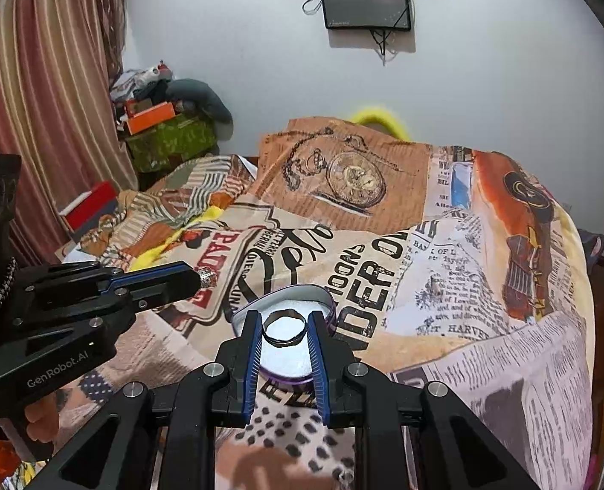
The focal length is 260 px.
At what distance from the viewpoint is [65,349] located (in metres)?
0.062

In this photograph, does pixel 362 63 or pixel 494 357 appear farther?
pixel 362 63

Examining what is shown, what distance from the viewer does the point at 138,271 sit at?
13.1 cm

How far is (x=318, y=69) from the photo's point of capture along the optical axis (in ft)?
3.722

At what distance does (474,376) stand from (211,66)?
1.815 metres

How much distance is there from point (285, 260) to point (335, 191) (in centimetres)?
23.5

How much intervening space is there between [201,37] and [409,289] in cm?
177.7

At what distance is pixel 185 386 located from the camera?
0.213 feet

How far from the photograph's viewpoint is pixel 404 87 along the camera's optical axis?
40.66 inches

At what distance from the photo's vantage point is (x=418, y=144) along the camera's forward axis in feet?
2.181

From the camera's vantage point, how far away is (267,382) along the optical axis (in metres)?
0.219

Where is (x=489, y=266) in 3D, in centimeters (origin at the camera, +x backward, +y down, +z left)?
(-30.5, 2.7, -26.8)

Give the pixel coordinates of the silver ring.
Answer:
(207, 278)

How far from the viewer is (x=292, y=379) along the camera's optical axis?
7.67 inches

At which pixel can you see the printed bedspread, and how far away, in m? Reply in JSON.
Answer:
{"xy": [438, 272], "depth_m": 0.291}

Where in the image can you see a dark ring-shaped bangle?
(276, 340)

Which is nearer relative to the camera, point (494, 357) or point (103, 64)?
point (494, 357)

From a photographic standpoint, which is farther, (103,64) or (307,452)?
(103,64)

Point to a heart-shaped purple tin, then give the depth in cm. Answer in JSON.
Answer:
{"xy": [329, 304], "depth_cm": 24.5}

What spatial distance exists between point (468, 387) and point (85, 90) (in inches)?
80.59

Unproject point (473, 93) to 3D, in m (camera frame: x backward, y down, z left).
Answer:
(-0.882, -0.707, -0.817)
